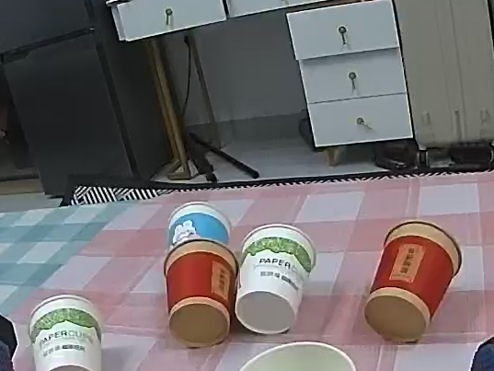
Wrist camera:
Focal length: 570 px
The lone red cup at x=409, y=280 is the target; the vertical direction the green-and-white cup at x=67, y=346 needs to travel in the image is up.
For it to be horizontally centred in the picture, the green-and-white cup at x=67, y=346 would have to travel to the right.
If the robot picked up the lone red cup at x=409, y=280, it would carry it to the green-and-white cup at x=67, y=346 by moving it to the left in the frame.
